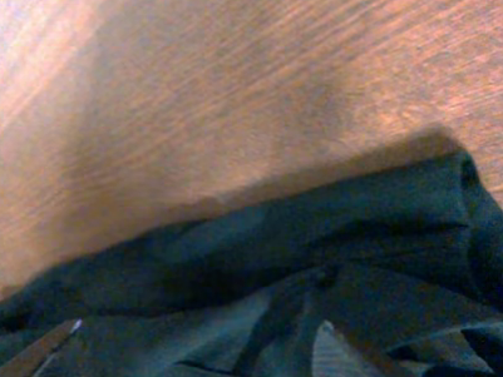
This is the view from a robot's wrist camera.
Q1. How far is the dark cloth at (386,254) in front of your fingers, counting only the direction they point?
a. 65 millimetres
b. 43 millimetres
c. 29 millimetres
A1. a

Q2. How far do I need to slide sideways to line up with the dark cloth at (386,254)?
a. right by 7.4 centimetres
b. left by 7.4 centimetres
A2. a

